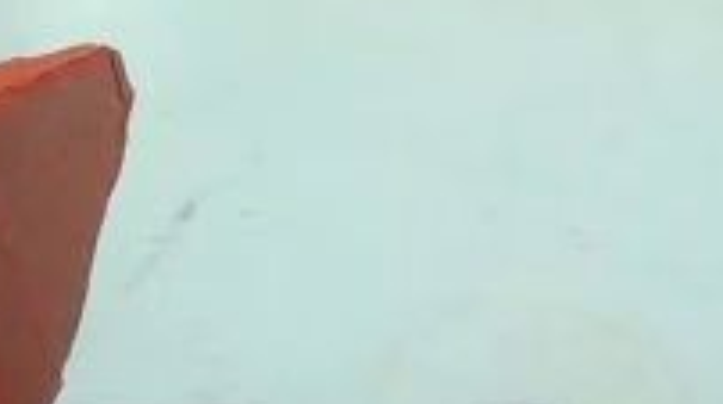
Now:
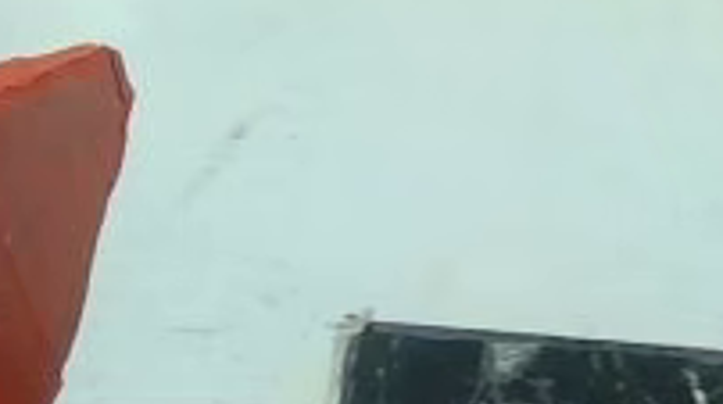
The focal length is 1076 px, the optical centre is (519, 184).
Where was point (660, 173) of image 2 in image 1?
[647, 212]
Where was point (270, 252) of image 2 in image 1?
[249, 324]
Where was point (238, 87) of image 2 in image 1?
[217, 148]
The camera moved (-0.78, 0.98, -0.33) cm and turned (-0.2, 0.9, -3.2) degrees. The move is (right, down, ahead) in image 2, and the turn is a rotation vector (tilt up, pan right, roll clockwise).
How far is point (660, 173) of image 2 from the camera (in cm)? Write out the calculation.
In image 1: (647, 212)
Lens distortion: small
Corrected for the turn = (647, 212) rotated by (0.2, -0.9, 3.2) degrees = (628, 215)
Shift in y = 215 - 173 = 42 px
Pixels from centre = 215 - 184 = 31 px
Depth = (focal length × move down - pixels from centre × move ahead) / shift = (1076 × 0.98 - 31 × (-0.33)) / 42 = (1054.48 - (-10.23)) / 42 = 1064.71 / 42 = 25.4 cm
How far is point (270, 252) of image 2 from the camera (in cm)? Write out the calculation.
In image 1: (249, 324)
Lens distortion: small
Corrected for the turn = (249, 324) rotated by (0.2, -0.9, 3.2) degrees = (224, 305)
Shift in y = 305 - 252 = 53 px
Pixels from centre = 305 - 184 = 121 px
Depth = (focal length × move down - pixels from centre × move ahead) / shift = (1076 × 0.98 - 121 × (-0.33)) / 53 = (1054.48 - (-39.93)) / 53 = 1094.41 / 53 = 20.6 cm
